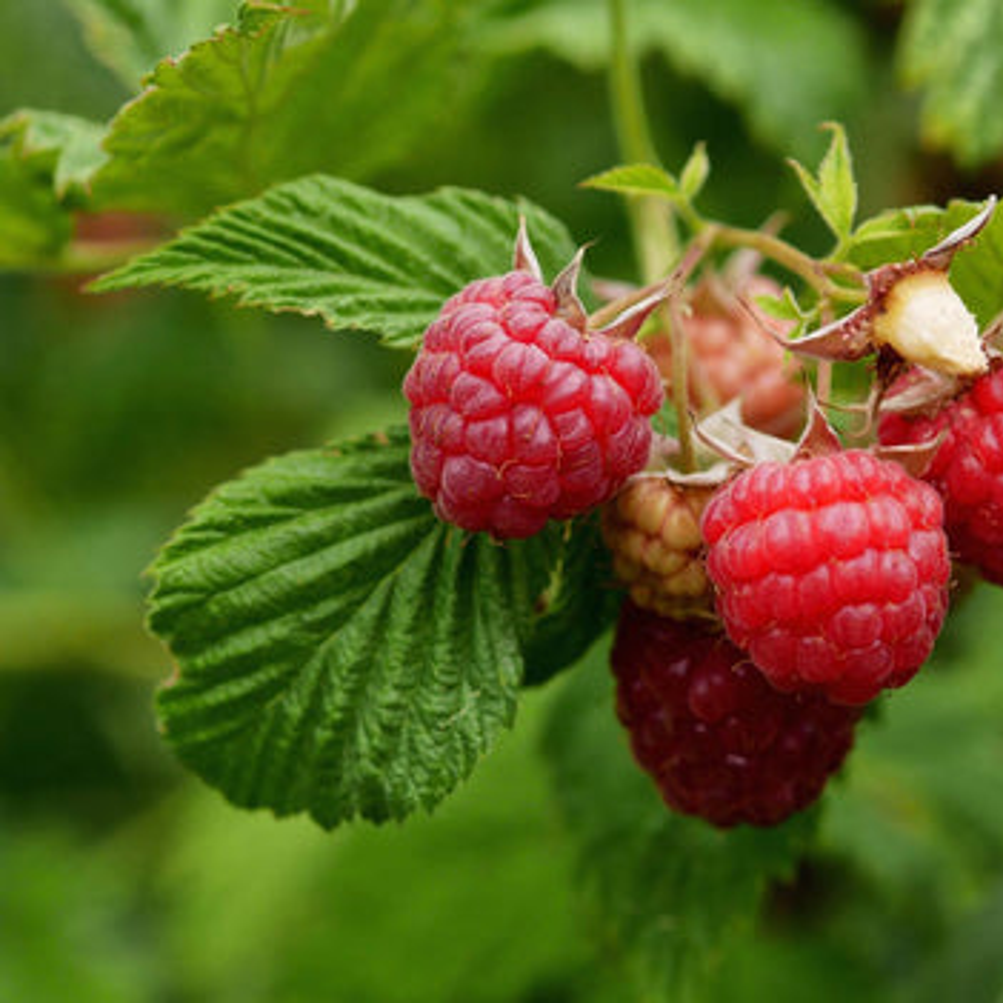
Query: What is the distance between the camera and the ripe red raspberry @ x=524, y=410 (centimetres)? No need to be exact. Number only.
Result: 17
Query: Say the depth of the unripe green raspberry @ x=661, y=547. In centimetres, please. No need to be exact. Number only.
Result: 18
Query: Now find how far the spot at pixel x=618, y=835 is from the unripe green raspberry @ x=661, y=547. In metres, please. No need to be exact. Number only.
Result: 0.05
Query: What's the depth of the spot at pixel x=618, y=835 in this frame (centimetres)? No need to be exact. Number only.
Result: 22
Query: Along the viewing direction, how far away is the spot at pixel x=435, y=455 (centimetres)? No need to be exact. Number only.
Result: 17
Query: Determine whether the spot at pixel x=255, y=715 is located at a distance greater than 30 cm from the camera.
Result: No.
